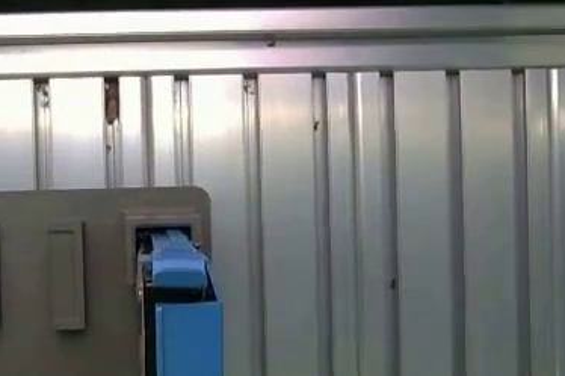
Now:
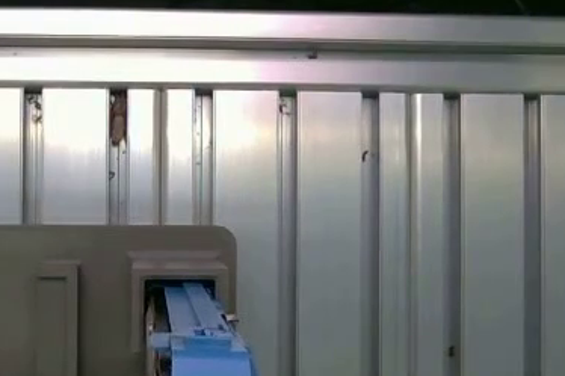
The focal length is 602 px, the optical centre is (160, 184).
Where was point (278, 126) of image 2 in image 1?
[244, 103]
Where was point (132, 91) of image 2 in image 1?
[122, 78]
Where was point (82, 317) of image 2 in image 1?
[88, 264]
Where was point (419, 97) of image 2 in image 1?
[359, 76]
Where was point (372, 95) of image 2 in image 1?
[320, 75]
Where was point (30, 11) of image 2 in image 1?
[36, 15]
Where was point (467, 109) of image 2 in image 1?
[399, 84]
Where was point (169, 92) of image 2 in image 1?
[153, 78]
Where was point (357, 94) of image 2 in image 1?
[308, 75]
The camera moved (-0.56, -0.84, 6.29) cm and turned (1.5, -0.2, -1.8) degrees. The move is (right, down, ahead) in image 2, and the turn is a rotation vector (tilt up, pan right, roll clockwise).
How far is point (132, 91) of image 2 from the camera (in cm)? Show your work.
Match in image 1: (122, 78)
Lens distortion: small
Corrected for the turn = (122, 78) rotated by (-1.5, 0.2, 1.8) degrees = (127, 93)
Parallax in x = 127 - 132 = -5 px, too small to triangulate
Depth by eye ~ 28.3 cm
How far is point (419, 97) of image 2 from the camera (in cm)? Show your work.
Match in image 1: (359, 76)
Lens distortion: small
Corrected for the turn = (359, 76) rotated by (-1.5, 0.2, 1.8) degrees = (364, 98)
Parallax in x = 364 - 419 = -55 px
Pixels from centre = 364 - 160 = 204 px
Depth = (focal length * move right - pixels from centre * move ahead) / parallax = (602 * (-0.56) - 204 * 6.29) / (-55) = (-337.12 - 1283.16) / (-55) = -1620.28 / (-55) = 29.5 cm
